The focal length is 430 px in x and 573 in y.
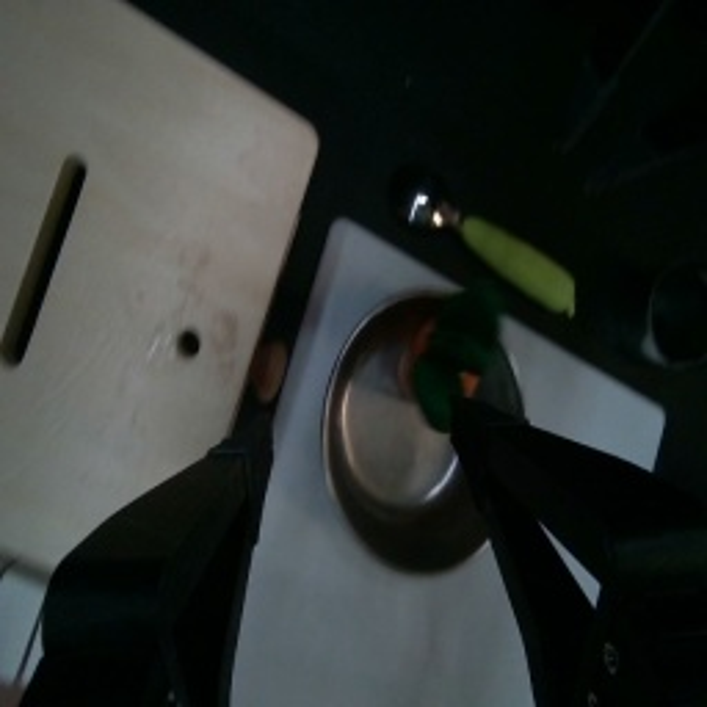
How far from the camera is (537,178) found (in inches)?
12.75

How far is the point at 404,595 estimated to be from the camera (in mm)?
290

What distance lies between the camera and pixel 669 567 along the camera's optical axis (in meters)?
0.07

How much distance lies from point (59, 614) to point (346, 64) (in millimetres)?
299

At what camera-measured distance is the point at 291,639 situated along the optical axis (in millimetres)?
277

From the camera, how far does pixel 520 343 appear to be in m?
0.31

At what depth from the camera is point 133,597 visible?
69 mm

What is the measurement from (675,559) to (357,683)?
0.26 meters

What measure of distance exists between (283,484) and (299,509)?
1.6cm

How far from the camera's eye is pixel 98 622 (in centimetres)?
6.8

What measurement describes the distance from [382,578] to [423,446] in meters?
0.07

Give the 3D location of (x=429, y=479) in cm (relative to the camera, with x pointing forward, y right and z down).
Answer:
(30.4, 5.2, 6.4)

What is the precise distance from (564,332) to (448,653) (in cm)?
19.6

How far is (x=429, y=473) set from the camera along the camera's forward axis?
304 millimetres

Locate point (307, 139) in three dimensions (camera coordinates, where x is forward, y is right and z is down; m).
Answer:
(0.192, -0.021, -0.073)

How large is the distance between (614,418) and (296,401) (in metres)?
0.24

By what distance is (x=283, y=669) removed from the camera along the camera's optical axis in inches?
10.88

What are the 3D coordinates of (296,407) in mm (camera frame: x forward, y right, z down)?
(278, -37, 24)
